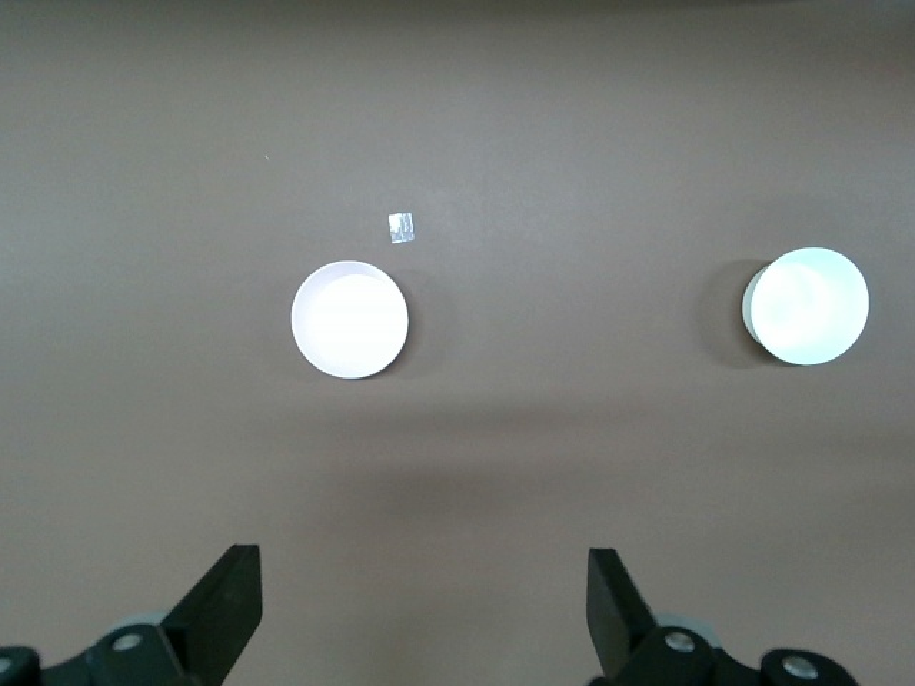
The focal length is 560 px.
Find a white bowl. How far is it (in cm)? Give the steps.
Position in the image: (809, 305)
Edges: (765, 348), (852, 261)
Size in the image = √((852 − 765)² + (348 − 261)²) = 123 px
Real size ≈ 12.0 cm
Distance = focal length × real size ÷ size in the image = 560 × 12.0 ÷ 123 = 54.6 cm
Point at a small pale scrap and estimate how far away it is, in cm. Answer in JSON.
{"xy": [401, 226], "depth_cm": 59.3}
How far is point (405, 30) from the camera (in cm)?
57.0
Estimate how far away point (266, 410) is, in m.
0.616
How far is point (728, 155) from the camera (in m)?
0.579
